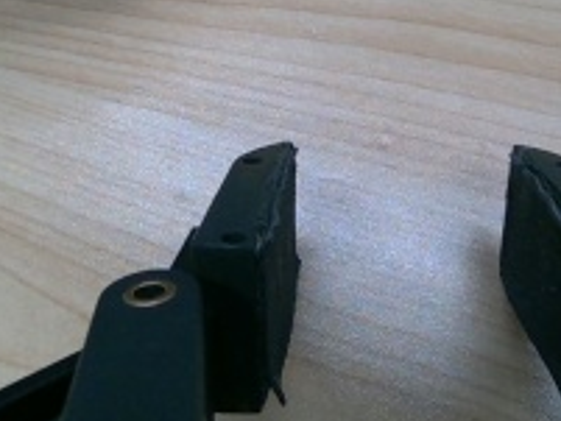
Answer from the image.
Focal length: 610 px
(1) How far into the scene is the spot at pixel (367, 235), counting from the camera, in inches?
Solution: 4.4
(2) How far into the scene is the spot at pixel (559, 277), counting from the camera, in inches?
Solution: 2.9
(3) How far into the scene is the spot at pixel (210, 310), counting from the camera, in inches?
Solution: 2.9
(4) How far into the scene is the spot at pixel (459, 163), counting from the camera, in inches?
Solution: 4.6
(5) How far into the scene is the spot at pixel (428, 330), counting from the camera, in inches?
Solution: 4.0
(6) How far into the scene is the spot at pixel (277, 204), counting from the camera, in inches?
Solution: 3.2
